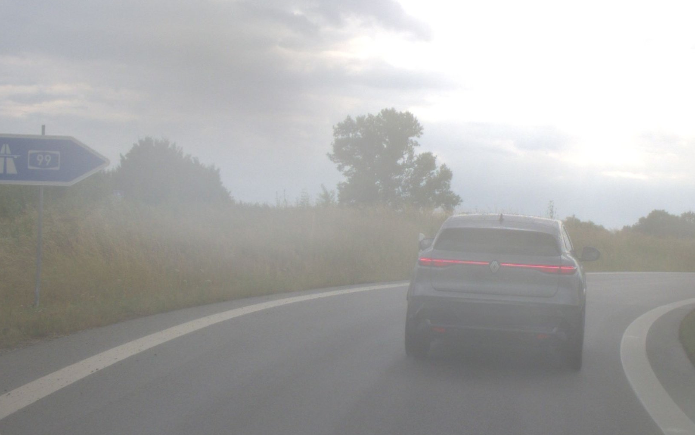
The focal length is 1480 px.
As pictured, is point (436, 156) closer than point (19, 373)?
No

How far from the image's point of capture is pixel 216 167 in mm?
22958

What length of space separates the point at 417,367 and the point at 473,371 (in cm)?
52

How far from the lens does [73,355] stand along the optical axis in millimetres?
13383

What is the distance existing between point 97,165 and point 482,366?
35.3 feet

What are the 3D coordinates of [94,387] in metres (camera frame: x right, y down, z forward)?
(-1.94, 1.29, 11.33)

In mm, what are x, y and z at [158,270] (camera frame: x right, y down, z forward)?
(-3544, 995, 27690)

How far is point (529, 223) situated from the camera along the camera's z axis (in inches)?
530

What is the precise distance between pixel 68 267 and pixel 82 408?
49.7 feet

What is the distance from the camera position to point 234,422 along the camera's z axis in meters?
10.1

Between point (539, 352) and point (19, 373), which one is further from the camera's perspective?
point (539, 352)

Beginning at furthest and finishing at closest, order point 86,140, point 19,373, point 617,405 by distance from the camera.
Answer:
point 86,140 → point 617,405 → point 19,373

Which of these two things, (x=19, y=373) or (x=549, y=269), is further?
(x=549, y=269)

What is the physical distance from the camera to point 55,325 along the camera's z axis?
16160 millimetres

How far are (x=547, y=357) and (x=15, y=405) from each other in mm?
5220

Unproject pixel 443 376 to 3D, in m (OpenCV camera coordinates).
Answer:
(0.88, 1.45, 13.58)

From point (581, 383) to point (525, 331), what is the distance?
692mm

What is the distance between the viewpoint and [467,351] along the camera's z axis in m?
13.5

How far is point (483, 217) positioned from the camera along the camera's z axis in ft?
44.6

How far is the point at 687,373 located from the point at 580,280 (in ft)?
8.31

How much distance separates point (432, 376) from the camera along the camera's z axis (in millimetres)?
13554

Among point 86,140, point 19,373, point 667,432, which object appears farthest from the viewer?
point 86,140

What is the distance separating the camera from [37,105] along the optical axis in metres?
22.8
